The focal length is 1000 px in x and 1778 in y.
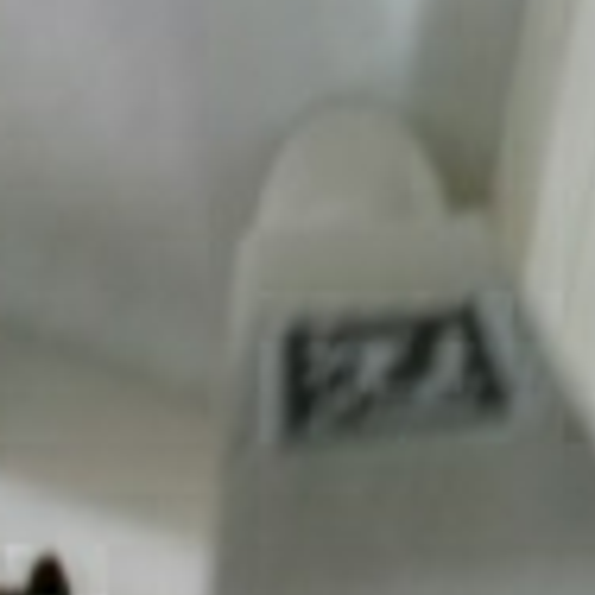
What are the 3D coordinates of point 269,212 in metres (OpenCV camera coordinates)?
(-0.004, -0.007, 0.149)

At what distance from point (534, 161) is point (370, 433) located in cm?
6.1

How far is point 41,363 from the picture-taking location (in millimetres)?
160

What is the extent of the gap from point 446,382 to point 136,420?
0.255ft

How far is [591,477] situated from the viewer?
0.07 meters

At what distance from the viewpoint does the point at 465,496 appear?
0.245 ft

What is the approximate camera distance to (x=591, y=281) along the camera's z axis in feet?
0.44

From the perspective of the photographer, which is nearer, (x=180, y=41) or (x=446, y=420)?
(x=446, y=420)

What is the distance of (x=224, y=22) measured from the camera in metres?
0.15

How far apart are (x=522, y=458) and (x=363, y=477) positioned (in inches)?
0.49

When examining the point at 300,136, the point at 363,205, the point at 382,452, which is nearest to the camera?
the point at 382,452

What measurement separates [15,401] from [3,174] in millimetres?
21

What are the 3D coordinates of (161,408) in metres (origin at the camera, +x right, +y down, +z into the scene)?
(-0.021, 0.009, 0.161)

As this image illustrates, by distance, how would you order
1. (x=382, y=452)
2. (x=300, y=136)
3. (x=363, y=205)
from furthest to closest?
(x=300, y=136) > (x=363, y=205) > (x=382, y=452)

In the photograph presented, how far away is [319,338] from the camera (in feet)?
0.33

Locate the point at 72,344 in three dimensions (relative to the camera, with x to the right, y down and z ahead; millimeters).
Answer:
(-35, 4, 165)

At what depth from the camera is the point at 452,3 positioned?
0.15m

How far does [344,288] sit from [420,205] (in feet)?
0.09

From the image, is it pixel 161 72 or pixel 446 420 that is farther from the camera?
pixel 161 72

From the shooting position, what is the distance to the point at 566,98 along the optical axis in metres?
0.13

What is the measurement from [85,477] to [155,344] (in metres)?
0.02

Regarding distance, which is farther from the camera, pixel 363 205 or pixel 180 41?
pixel 180 41

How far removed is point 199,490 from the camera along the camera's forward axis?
151 mm
